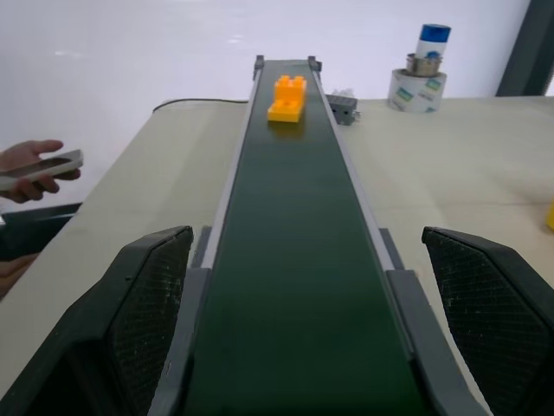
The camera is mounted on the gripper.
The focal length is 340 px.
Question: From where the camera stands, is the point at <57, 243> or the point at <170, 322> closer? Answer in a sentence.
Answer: Pretty sure it's the point at <170, 322>.

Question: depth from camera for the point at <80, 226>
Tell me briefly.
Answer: Close to 32.3 centimeters.

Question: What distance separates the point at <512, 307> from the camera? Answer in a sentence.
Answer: That's 6.6 centimeters.

